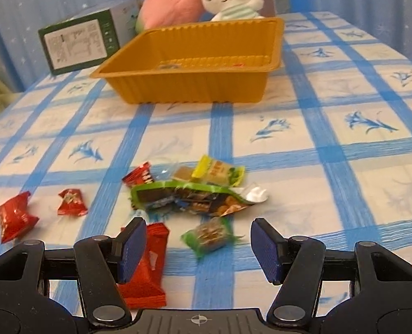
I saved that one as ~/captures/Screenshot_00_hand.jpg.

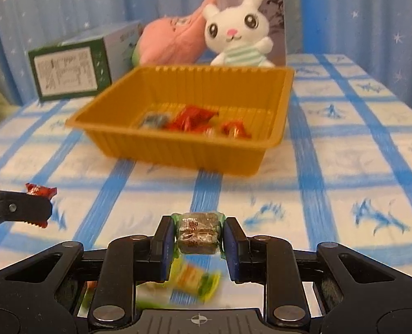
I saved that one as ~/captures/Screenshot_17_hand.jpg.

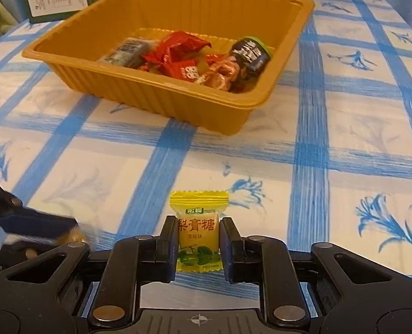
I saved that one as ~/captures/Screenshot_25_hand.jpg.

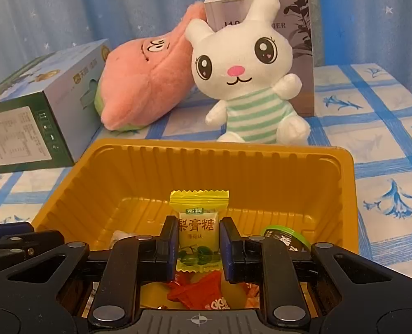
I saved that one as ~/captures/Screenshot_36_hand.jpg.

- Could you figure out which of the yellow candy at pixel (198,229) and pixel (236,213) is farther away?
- pixel (236,213)
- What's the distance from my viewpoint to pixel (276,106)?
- 33.6 centimetres
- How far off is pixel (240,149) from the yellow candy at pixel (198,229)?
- 15.0 centimetres
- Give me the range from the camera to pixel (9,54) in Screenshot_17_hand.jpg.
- 115.6 centimetres
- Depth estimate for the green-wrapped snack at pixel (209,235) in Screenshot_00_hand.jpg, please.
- 23.2 centimetres
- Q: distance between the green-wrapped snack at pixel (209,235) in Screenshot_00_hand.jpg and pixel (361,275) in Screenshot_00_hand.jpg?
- 16.8 centimetres
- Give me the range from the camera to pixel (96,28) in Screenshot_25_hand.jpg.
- 35.4 centimetres
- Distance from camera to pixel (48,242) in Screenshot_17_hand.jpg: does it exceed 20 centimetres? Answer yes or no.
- yes
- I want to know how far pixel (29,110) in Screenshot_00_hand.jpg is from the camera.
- 53.7 centimetres
